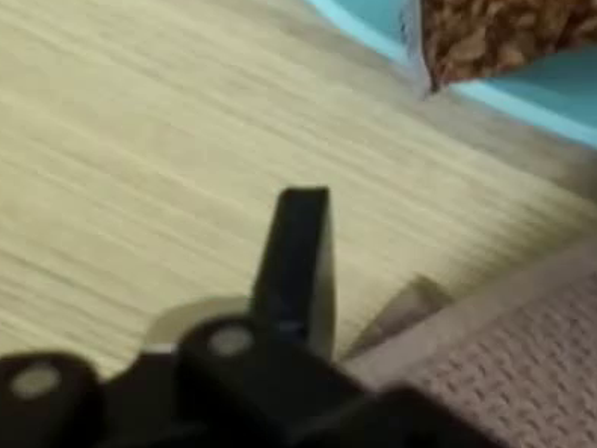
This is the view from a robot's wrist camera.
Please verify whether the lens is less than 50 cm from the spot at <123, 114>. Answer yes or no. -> Yes.
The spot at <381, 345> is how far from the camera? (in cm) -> Approximately 26.1 cm.
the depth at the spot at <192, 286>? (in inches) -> I'd say 11.3 in.
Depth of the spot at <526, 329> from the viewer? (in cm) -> 24.4 cm from the camera.
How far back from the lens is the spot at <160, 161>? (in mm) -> Looks like 280 mm.
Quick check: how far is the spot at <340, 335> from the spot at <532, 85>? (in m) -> My estimate is 0.087 m.
